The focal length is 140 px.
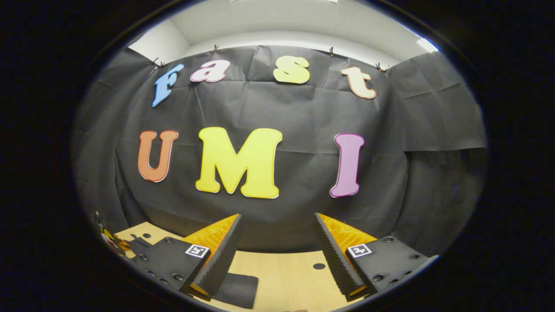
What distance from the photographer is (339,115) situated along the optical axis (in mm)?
635

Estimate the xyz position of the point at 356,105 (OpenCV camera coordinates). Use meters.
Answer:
(0.440, -0.343, 0.644)

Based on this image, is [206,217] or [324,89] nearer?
[206,217]

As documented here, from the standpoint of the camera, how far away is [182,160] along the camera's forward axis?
1.865 ft

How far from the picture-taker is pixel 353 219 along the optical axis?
23.38 inches

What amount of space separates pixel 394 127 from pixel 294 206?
81.4 cm

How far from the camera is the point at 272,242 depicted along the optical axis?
1.854 ft

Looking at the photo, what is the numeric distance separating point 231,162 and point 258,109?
304 millimetres

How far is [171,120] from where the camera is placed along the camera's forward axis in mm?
588

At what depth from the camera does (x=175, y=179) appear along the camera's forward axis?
555mm

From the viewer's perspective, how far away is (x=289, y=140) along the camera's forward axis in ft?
1.97

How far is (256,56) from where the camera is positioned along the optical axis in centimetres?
65.1

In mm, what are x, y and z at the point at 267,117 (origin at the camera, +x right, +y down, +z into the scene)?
(-51, -221, 614)

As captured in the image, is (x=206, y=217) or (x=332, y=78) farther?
(x=332, y=78)

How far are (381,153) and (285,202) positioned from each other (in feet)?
1.98

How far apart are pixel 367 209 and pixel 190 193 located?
0.92 meters

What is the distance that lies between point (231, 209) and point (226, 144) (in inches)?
12.97

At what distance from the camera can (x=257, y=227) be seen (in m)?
0.56

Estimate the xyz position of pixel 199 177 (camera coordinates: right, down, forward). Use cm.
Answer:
(-36.2, 9.7, 56.4)

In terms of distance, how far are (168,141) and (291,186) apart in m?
0.69

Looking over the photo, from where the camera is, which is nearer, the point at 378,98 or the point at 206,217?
the point at 206,217
